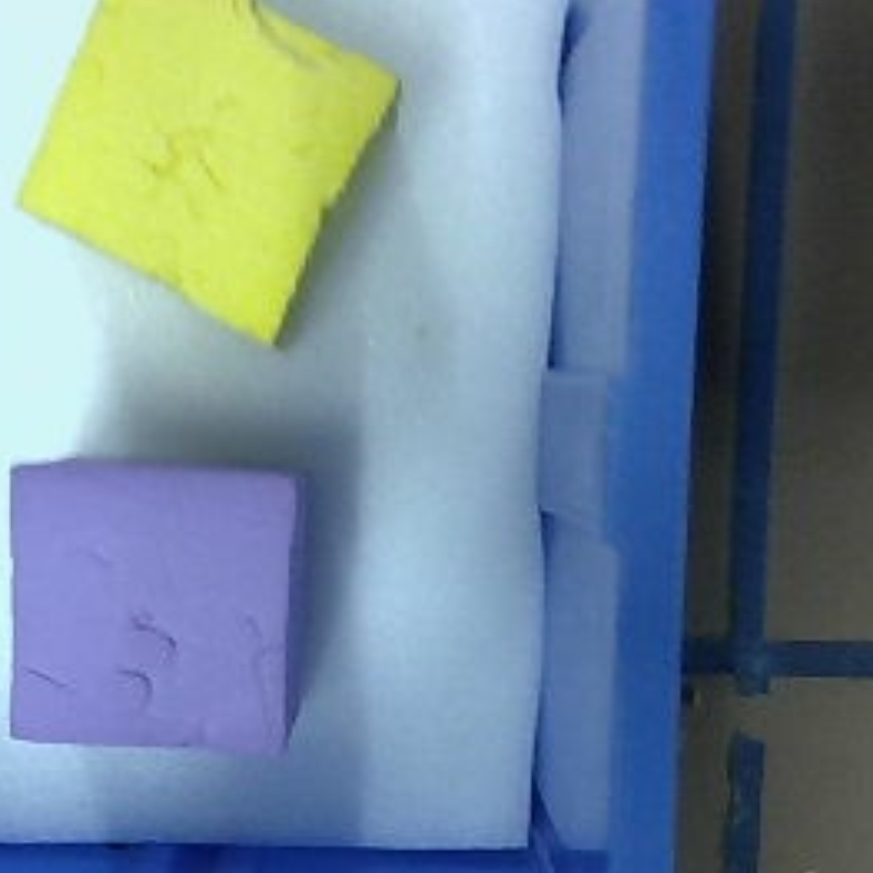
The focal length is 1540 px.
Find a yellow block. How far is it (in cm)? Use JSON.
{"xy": [204, 131], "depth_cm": 31.2}
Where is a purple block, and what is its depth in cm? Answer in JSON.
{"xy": [157, 602], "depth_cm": 32.3}
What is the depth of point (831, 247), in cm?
39.8
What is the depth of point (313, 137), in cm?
31.1
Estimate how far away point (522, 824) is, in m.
0.39
